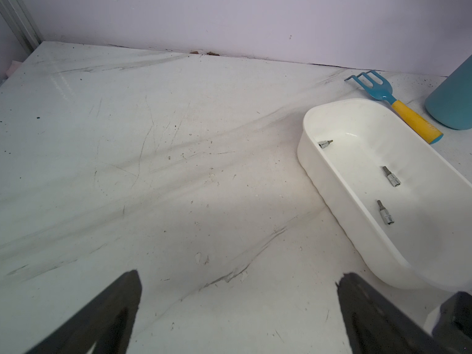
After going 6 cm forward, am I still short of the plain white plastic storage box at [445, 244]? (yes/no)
yes
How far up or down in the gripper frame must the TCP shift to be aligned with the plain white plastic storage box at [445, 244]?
The up/down move of the end effector in its own frame that lines it up with the plain white plastic storage box at [445, 244] is 12.2 cm down.
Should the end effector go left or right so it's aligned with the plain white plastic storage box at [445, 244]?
Relative to my fingers, the plain white plastic storage box at [445, 244] is on my right.
